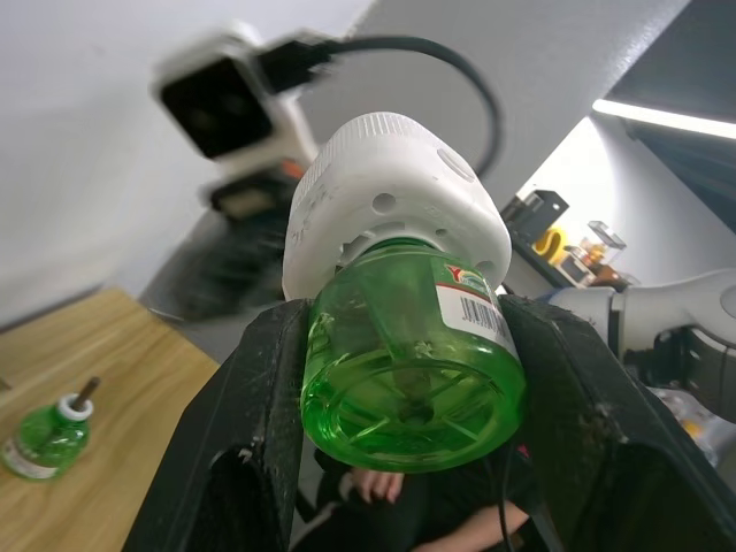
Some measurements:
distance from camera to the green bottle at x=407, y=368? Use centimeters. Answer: 8 cm
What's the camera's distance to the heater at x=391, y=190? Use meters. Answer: 0.11 m
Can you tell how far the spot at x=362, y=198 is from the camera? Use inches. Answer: 4 in
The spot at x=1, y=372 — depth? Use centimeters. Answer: 37 cm
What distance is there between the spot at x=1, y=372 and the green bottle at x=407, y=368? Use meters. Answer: 0.43 m
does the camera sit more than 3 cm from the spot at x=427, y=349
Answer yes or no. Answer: yes
